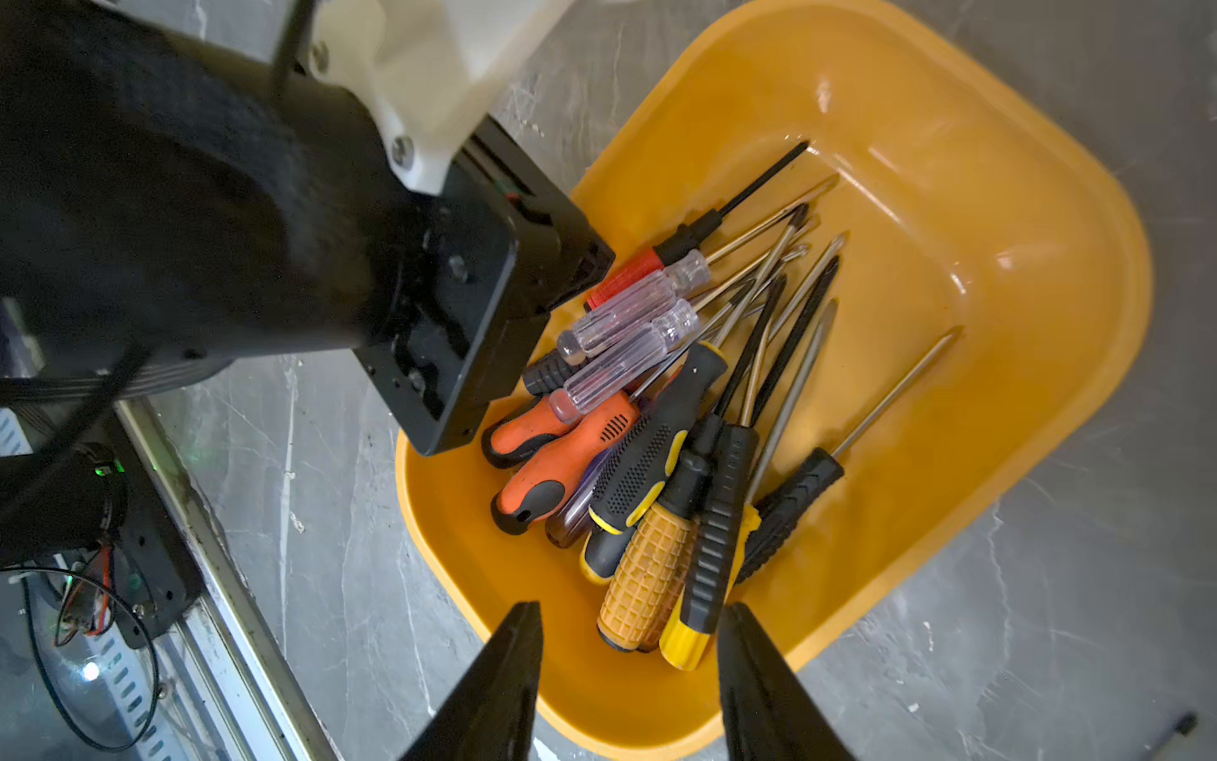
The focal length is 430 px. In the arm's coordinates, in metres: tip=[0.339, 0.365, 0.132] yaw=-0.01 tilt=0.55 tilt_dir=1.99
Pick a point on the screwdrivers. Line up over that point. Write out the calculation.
Screwdrivers: at (665, 453)
Spot straight below the gripper: (664, 522)
Error right in the picture ≈ 0.001 m
Error up in the picture ≈ 0.026 m
Picture right, in the arm's axes = (cos(yaw), sin(yaw)) = (cos(-0.01), sin(-0.01)) = (1.000, -0.010)
Picture up, in the arm's axes = (-sin(yaw), cos(yaw)) = (0.010, 1.000)
Move = error right × picture right + error up × picture up = 0.001 × (1.000, -0.010) + 0.026 × (0.010, 1.000) = (0.001, 0.026) m
Target = tip + move = (0.339, 0.365) + (0.001, 0.026) = (0.340, 0.391) m
Length of the move = √(0.001² + 0.026²) = 0.026 m
Lined up already (within 0.02 m)? 0.026 ≥ 0.02, so no
